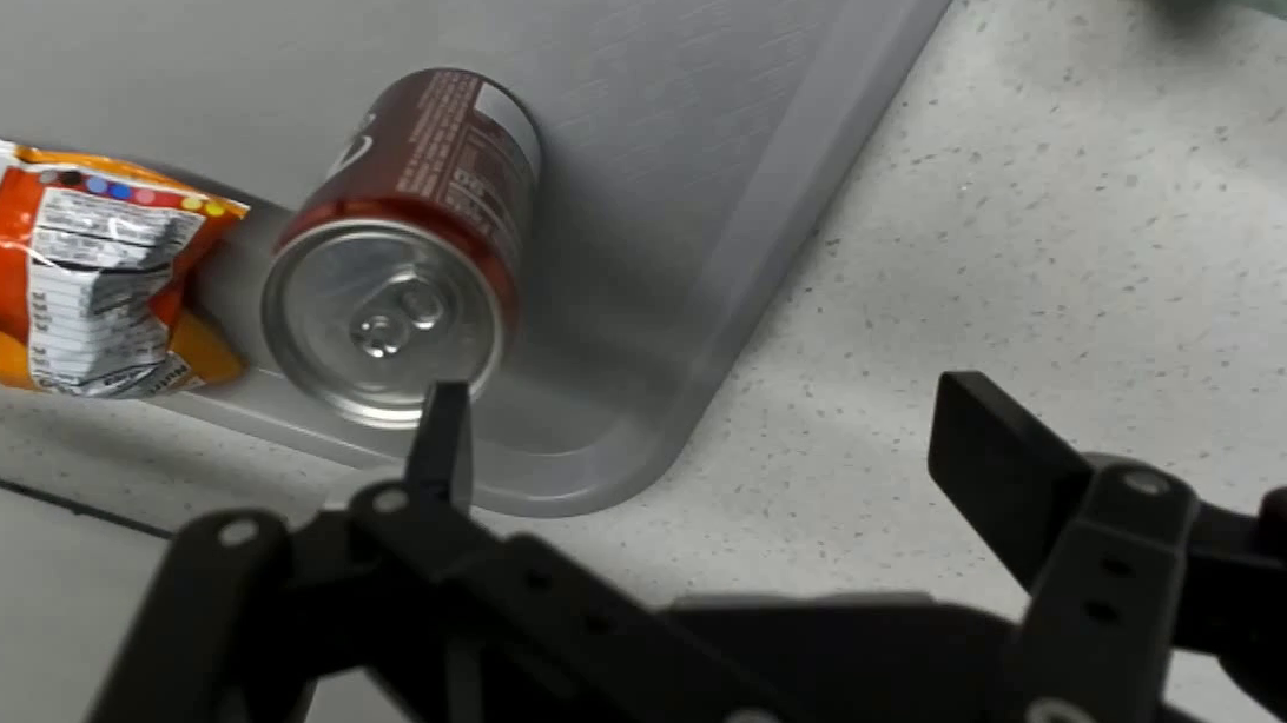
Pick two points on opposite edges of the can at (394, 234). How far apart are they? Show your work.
True size ≈ 5.2 cm
Endpoints: (319, 185), (517, 313)
Apparent size = √((517 - 319)² + (313 - 185)²) = 236 px
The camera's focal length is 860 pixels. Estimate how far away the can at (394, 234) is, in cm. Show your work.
Depth = focal length × true size / apparent size = 860 × 5.2 / 236 = 18.9 cm
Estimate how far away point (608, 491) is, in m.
0.329
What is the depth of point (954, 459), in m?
0.153
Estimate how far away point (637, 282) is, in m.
0.296
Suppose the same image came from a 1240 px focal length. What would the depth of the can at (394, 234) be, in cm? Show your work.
Depth = focal length × true size / apparent size = 1240 × 5.2 / 236 = 27.3 cm
